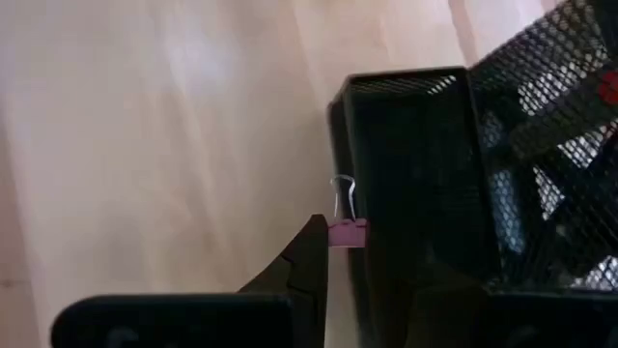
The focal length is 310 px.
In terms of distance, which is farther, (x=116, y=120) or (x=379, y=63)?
(x=379, y=63)

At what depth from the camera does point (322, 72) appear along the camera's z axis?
0.519ft

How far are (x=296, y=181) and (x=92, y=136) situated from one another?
94 mm

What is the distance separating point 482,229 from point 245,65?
132mm

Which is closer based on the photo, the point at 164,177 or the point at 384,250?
the point at 384,250

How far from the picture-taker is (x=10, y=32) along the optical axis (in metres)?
0.137

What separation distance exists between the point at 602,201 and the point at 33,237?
232 millimetres

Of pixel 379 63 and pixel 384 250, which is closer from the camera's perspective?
pixel 384 250

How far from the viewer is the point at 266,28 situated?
0.156m

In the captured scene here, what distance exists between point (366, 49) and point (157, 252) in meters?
0.141

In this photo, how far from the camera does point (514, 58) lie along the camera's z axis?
0.466 feet

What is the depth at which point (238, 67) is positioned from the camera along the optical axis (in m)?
0.152

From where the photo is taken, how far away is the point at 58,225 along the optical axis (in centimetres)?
13.2

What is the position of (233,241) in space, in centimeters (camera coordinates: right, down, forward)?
(-3.7, 3.0, 14.3)

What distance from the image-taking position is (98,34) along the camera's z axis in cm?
14.3

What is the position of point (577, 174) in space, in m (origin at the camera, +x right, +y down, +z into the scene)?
(0.108, 0.000, 0.128)

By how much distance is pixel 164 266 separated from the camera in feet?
0.450

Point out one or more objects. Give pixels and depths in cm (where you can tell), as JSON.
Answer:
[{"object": "mesh box", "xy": [415, 184]}, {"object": "small pink binder clip", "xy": [345, 232], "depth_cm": 10.8}]
